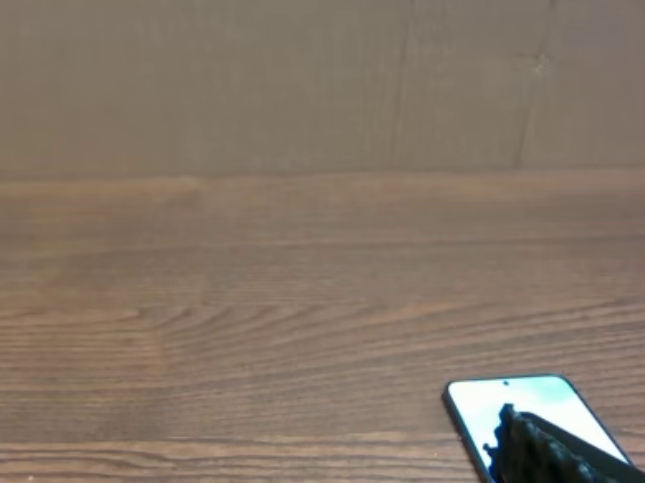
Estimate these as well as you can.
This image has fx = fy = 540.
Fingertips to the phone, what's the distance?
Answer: 28.1 cm
